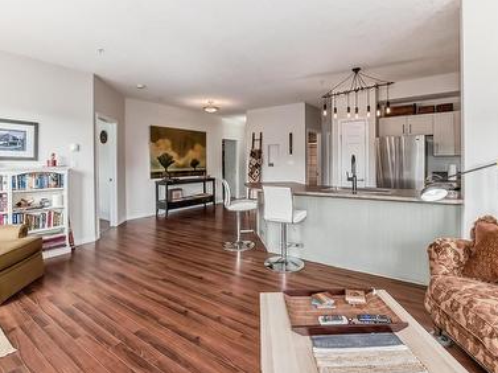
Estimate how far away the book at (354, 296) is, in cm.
163.7
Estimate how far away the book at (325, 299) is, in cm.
161.7
